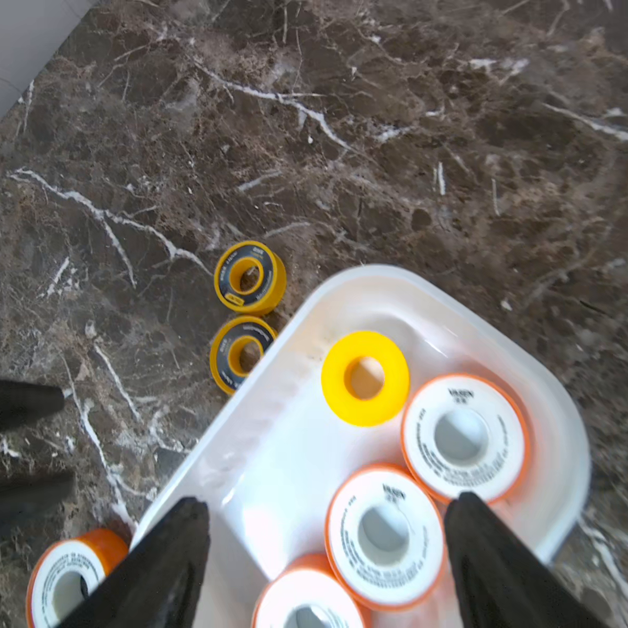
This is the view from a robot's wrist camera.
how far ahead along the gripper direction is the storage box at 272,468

~11.9 cm

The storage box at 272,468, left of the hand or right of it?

left

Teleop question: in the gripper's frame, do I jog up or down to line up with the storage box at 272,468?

down

